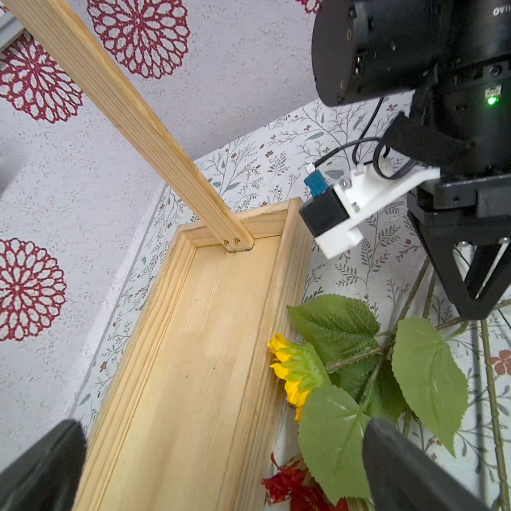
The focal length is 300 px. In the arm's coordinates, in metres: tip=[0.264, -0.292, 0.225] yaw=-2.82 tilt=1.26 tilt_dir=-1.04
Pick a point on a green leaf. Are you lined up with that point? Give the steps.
Green leaf: at (431, 380)
Spot straight below the gripper: (389, 501)
Offset right in the image ≈ 0.060 m
Offset up in the image ≈ 0.053 m
Image right, in the arm's axes = (cos(yaw), sin(yaw)) = (cos(-2.82), sin(-2.82)) = (-0.949, -0.316)
Image up, in the arm's axes = (-sin(yaw), cos(yaw)) = (0.316, -0.949)
Move = offset right * image right + offset up * image up = 0.060 * (-0.949, -0.316) + 0.053 * (0.316, -0.949) = (-0.040, -0.069) m
New position = tip + move = (0.264, -0.292) + (-0.040, -0.069) = (0.224, -0.361) m
Distance to move = sqrt((-0.040)^2 + (-0.069)^2) = 0.080 m
Lined up (within 0.02 m)? 0.080 >= 0.02, so no
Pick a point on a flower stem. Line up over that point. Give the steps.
Flower stem: at (485, 332)
Spot straight below the gripper: (389, 501)
Offset right in the image ≈ 0.110 m
Offset up in the image ≈ 0.099 m
Image right, in the arm's axes = (cos(yaw), sin(yaw)) = (cos(-2.82), sin(-2.82)) = (-0.949, -0.316)
Image up, in the arm's axes = (-sin(yaw), cos(yaw)) = (0.316, -0.949)
Move = offset right * image right + offset up * image up = 0.110 * (-0.949, -0.316) + 0.099 * (0.316, -0.949) = (-0.073, -0.129) m
New position = tip + move = (0.264, -0.292) + (-0.073, -0.129) = (0.191, -0.421) m
Distance to move = sqrt((-0.073)^2 + (-0.129)^2) = 0.148 m
Already lined up (within 0.02 m)? 0.148 >= 0.02, so no
